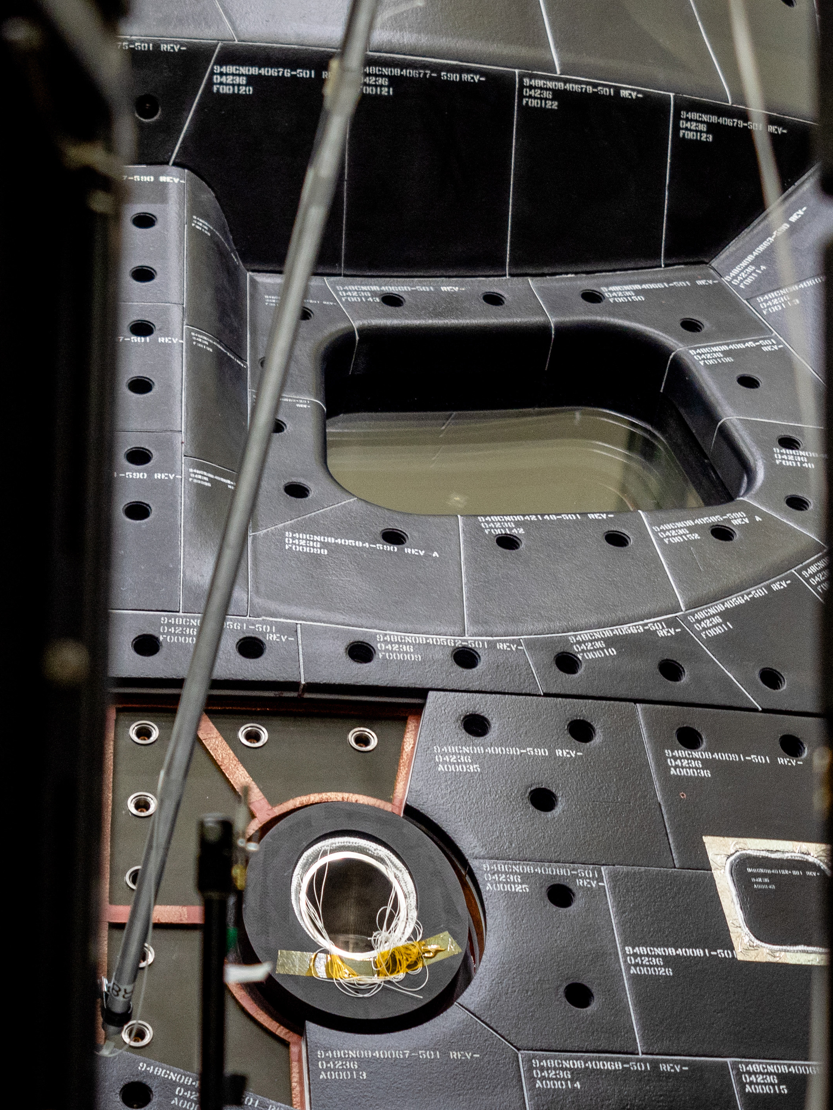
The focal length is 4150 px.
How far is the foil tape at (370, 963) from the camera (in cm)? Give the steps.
Edges: (275, 972), (459, 951)
Real size ≈ 16.5 cm
Size in pixels = √((459 − 275)² + (972 − 951)²) = 185 px
Distance from the camera = focal length × real size / size in pixels = 4150 × 16.5 / 185 = 370.1 cm
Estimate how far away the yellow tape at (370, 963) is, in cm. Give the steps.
Edges: (275, 971), (460, 951)
Real size ≈ 16.5 cm
Size in pixels = √((460 − 275)² + (971 − 951)²) = 186 px
Distance from the camera = focal length × real size / size in pixels = 4150 × 16.5 / 186 = 368.1 cm
